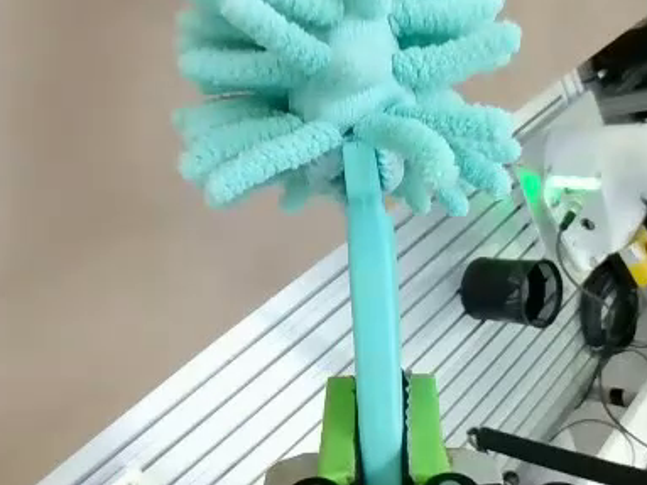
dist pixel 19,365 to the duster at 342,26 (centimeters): 31.7
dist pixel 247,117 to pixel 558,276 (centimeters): 66.1
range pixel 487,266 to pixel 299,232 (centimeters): 36.7
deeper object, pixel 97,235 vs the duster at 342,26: pixel 97,235
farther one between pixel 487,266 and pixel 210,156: pixel 487,266
